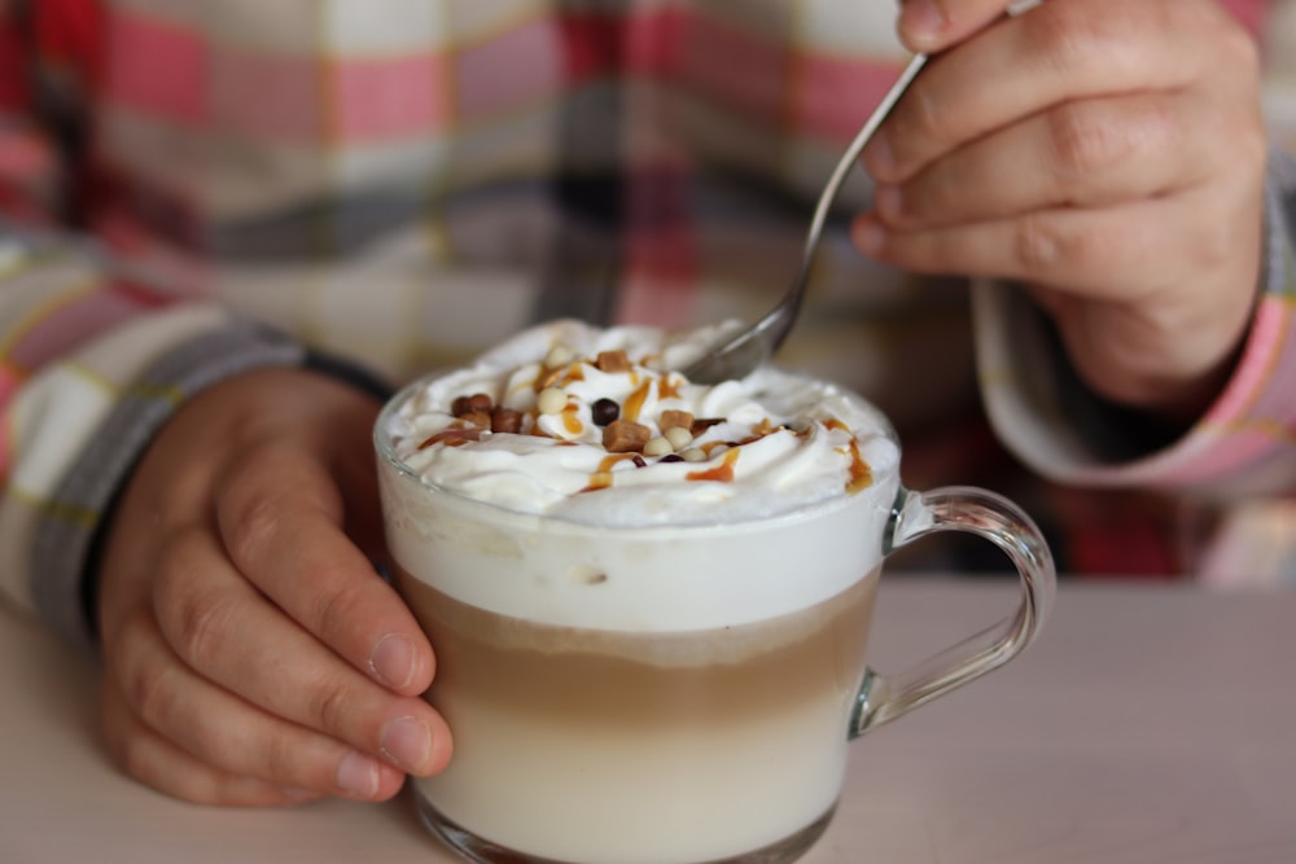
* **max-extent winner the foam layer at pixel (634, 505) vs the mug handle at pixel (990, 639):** foam layer
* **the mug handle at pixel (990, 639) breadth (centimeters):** 2.9
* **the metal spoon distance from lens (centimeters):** 37.1
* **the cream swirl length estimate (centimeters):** 8.3
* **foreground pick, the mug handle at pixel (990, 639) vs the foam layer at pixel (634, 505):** foam layer
